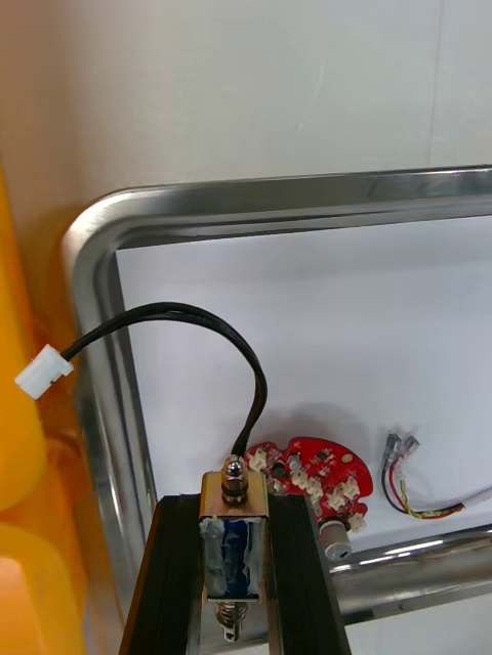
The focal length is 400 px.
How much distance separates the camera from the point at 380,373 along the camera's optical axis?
0.22 meters

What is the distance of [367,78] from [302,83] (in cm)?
3.1

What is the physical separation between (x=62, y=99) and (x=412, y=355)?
212mm

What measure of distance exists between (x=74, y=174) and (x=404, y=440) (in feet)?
0.75

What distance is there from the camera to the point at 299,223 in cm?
19.0

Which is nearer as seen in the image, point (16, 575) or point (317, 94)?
point (16, 575)

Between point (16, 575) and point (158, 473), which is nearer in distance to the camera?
point (16, 575)

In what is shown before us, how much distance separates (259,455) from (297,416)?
31mm

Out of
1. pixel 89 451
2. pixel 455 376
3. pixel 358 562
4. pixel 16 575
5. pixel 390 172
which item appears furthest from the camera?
pixel 358 562

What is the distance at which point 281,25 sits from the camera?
168 millimetres

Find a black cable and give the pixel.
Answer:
[204,317]

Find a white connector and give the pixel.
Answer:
(44, 370)

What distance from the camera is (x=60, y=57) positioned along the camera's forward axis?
158mm

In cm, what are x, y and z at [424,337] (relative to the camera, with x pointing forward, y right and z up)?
(22.3, 10.5, -1.1)

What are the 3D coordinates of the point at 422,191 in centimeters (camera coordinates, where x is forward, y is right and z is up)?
(16.8, 7.8, 5.3)

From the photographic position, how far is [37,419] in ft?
0.42

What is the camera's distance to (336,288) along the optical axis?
0.20 meters

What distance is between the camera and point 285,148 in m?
0.18

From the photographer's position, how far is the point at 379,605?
243 mm
